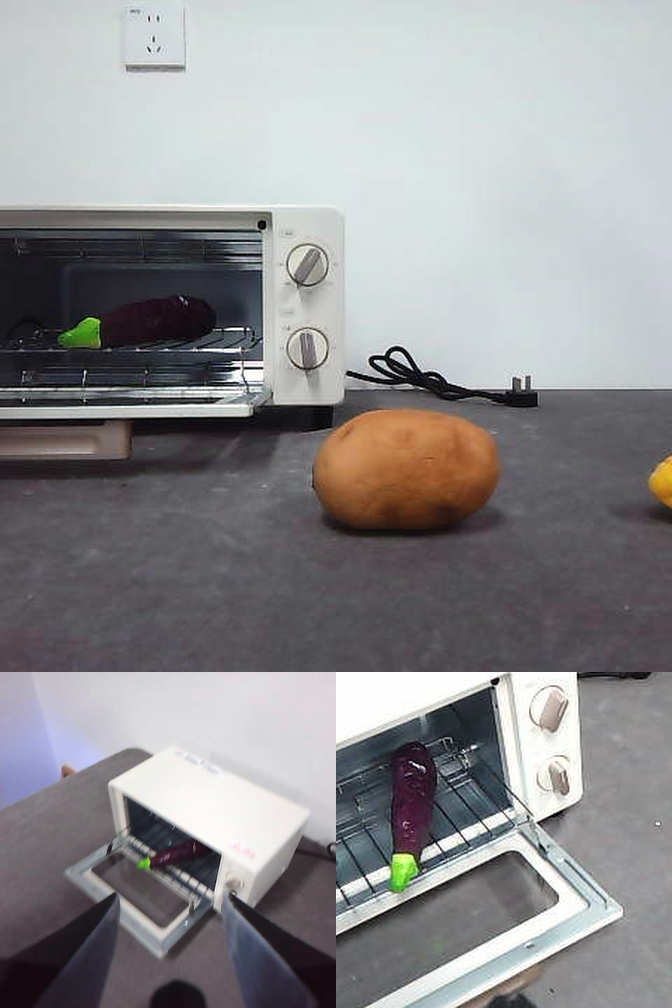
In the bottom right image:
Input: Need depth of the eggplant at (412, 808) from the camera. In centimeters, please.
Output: 58.1 cm
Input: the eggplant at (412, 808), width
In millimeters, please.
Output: 36 mm
